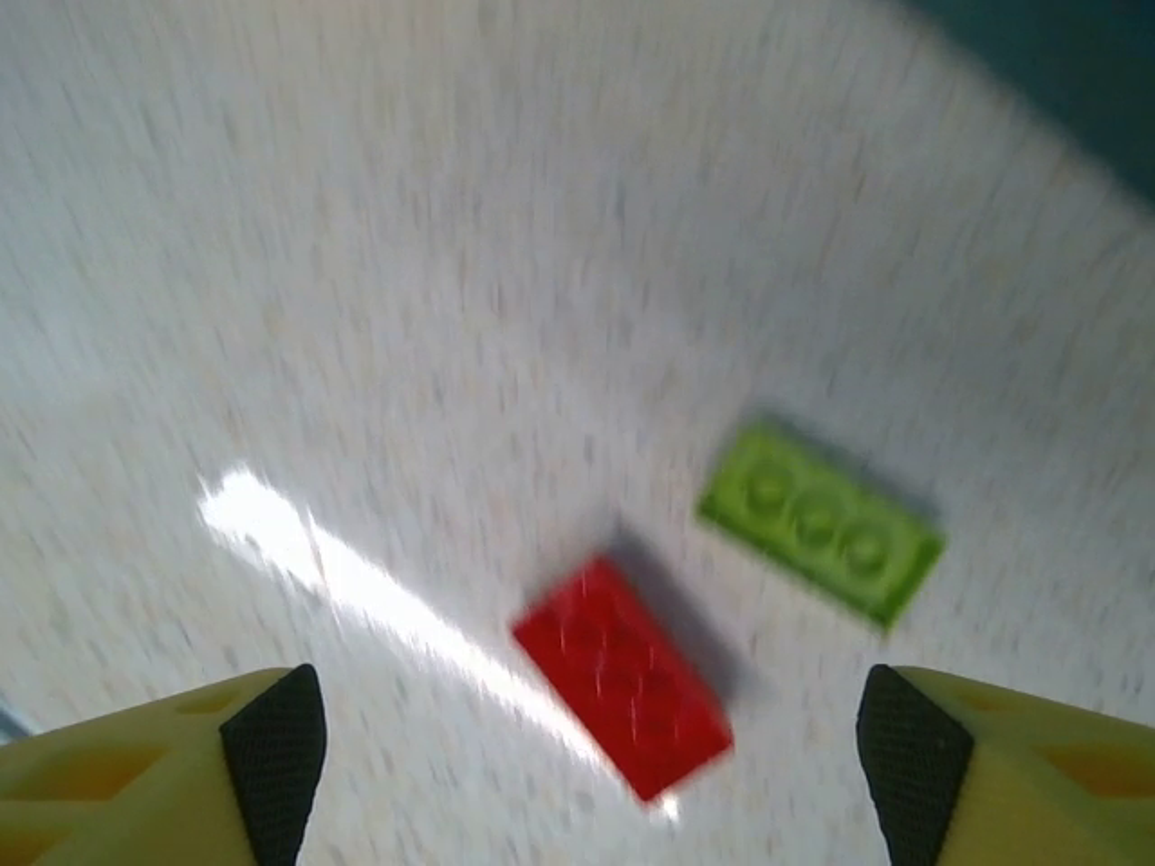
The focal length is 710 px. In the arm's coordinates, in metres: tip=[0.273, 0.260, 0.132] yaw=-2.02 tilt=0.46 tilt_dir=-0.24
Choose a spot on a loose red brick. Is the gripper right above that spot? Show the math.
Loose red brick: pixel (623, 677)
Where the gripper would land: (628, 550)
Error right in the image ≈ -0.001 m
Error up in the image ≈ -0.032 m
Image right, in the arm's axes = (cos(yaw), sin(yaw)) = (cos(-2.02), sin(-2.02)) = (-0.434, -0.901)
Image up, in the arm's axes = (-sin(yaw), cos(yaw)) = (0.901, -0.434)
Move = error right × image right + error up × image up = -0.001 × (-0.434, -0.901) + (-0.032) × (0.901, -0.434) = (-0.028, 0.015) m
Target = tip + move = (0.273, 0.260) + (-0.028, 0.015) = (0.245, 0.275) m
Distance to move = √((-0.028)² + 0.015²) = 0.032 m
Lined up (within 0.02 m)? 0.032 ≥ 0.02, so no
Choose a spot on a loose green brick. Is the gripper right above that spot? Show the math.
Loose green brick: pixel (822, 524)
Where the gripper would land: (628, 550)
Error right in the image ≈ 0.054 m
Error up in the image ≈ 0.010 m
Image right, in the arm's axes = (cos(yaw), sin(yaw)) = (cos(-2.02), sin(-2.02)) = (-0.434, -0.901)
Image up, in the arm's axes = (-sin(yaw), cos(yaw)) = (0.901, -0.434)
Move = error right × image right + error up × image up = 0.054 × (-0.434, -0.901) + 0.010 × (0.901, -0.434) = (-0.014, -0.053) m
Target = tip + move = (0.273, 0.260) + (-0.014, -0.053) = (0.259, 0.207) m
Distance to move = √((-0.014)² + (-0.053)²) = 0.055 m
Lined up (within 0.02 m)? 0.055 ≥ 0.02, so no
